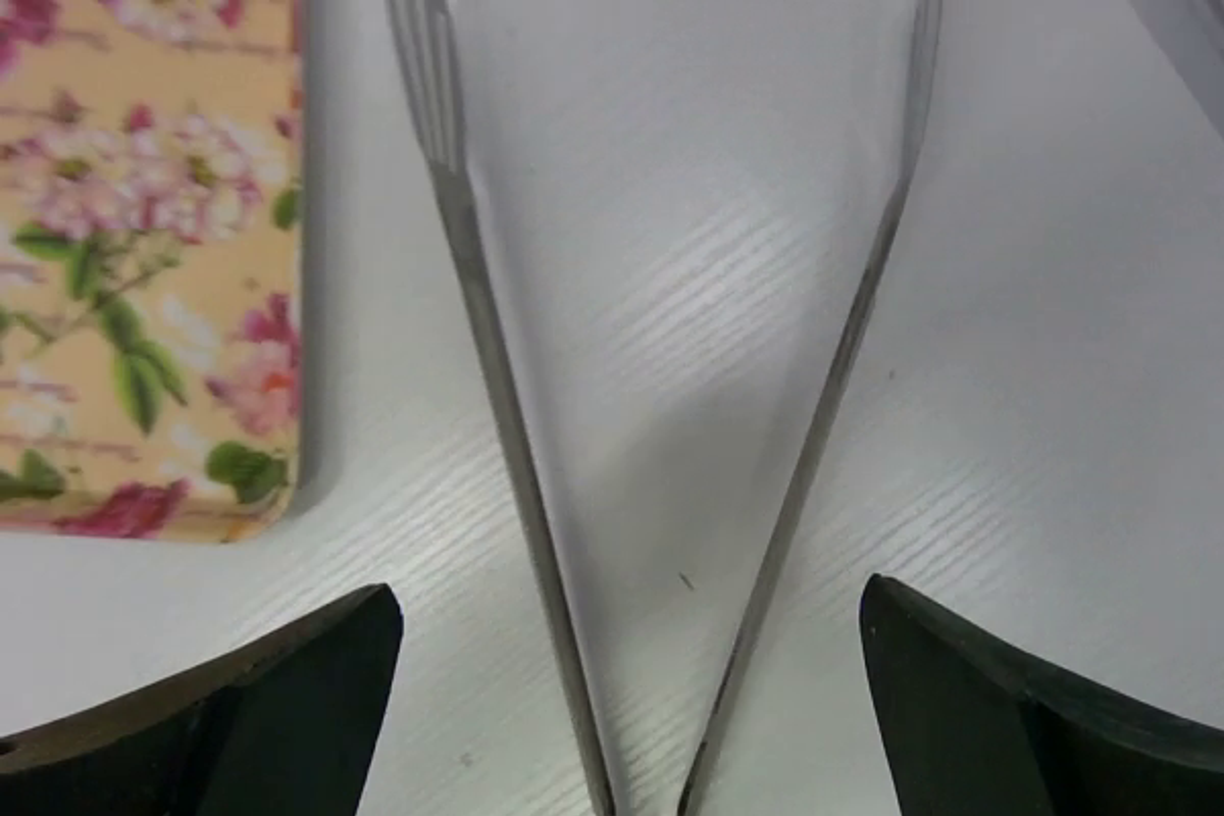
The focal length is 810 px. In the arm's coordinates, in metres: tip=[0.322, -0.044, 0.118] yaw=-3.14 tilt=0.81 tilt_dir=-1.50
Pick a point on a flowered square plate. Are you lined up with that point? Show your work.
Flowered square plate: pixel (147, 111)
Spot straight below the gripper: (663, 538)
Offset right in the image ≈ -0.146 m
Offset up in the image ≈ 0.126 m
Image right, in the arm's axes = (cos(yaw), sin(yaw)) = (cos(-3.14), sin(-3.14)) = (-1.000, -0.002)
Image up, in the arm's axes = (-sin(yaw), cos(yaw)) = (0.002, -1.000)
Move = offset right × image right + offset up × image up = -0.146 × (-1.000, -0.002) + 0.126 × (0.002, -1.000) = (0.146, -0.126) m
Goal = tip + move = (0.322, -0.044) + (0.146, -0.126) = (0.468, -0.170) m
Distance to move = √(0.146² + (-0.126)²) = 0.193 m
Lined up (within 0.02 m)? 0.193 ≥ 0.02, so no
